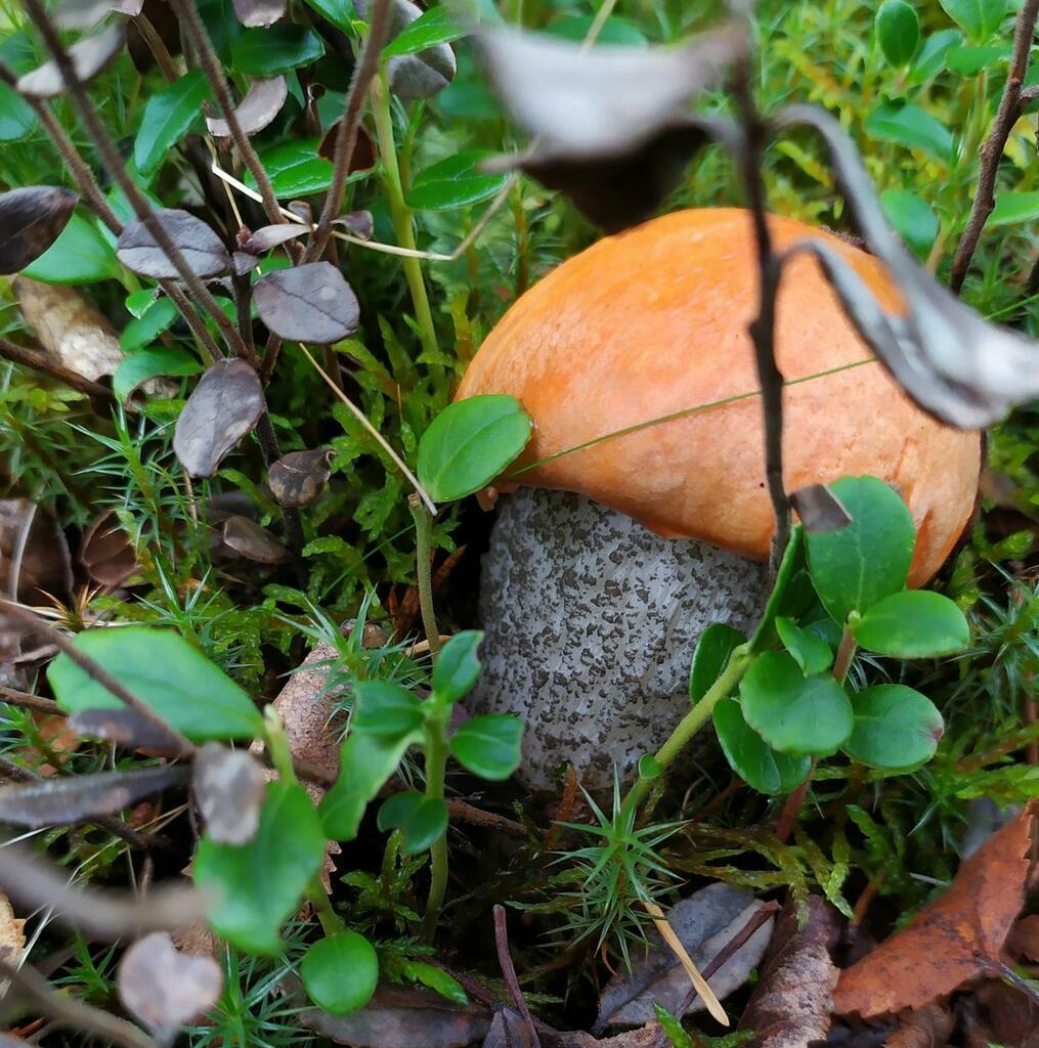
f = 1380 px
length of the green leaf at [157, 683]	2 cm
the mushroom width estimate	7 cm
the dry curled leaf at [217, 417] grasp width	1 cm
